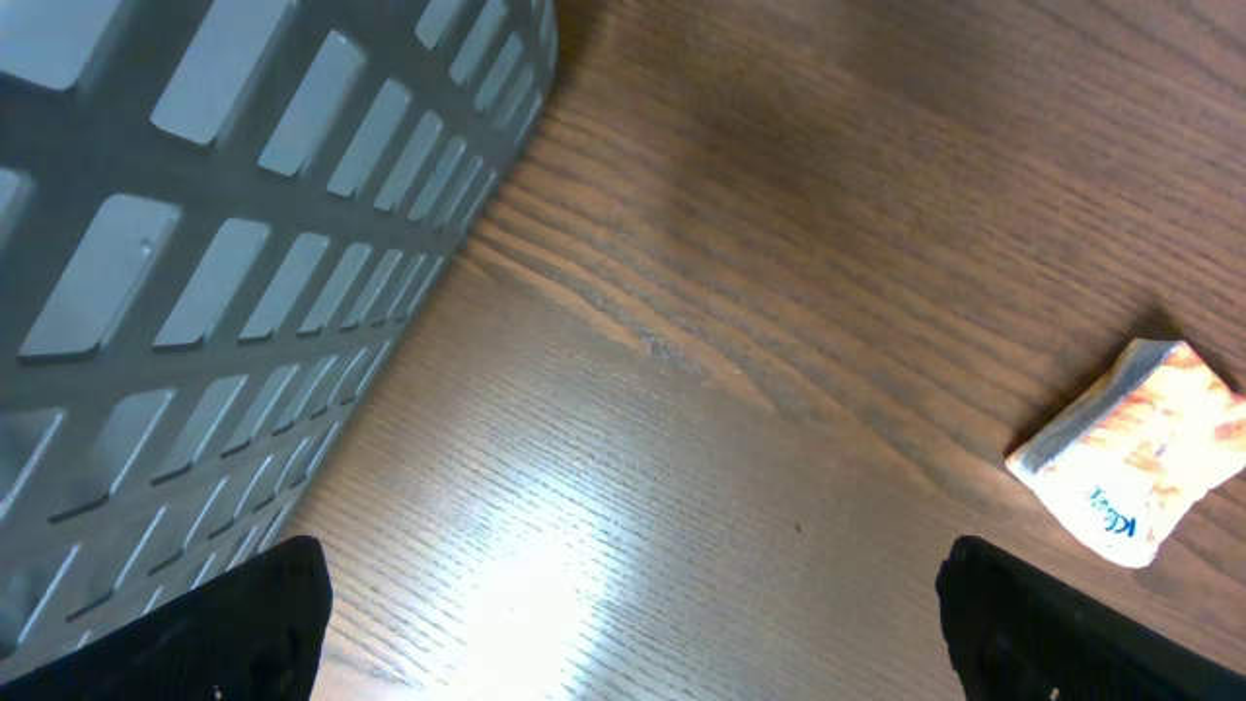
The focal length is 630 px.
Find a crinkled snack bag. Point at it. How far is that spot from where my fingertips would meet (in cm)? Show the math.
Where the fingertips would meet: pixel (622, 575), depth ≈ 9.5 cm
Crinkled snack bag: pixel (1143, 446), depth ≈ 23.0 cm
Ahead = object depth − fingertip depth = 23.0 − 9.5 = 13.5 cm
Right of the fingertips ≈ 19.0 cm
Down from the fingertips ≈ 0.1 cm
Straight-line distance = √(ahead² + right² + down²) = √(13.5² + 19.0² + 0.1²) = 23.3 cm
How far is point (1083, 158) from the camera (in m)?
0.257
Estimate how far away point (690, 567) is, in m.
0.275
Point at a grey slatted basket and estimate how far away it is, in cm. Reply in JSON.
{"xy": [261, 145], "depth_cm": 11.5}
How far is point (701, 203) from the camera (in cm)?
27.1
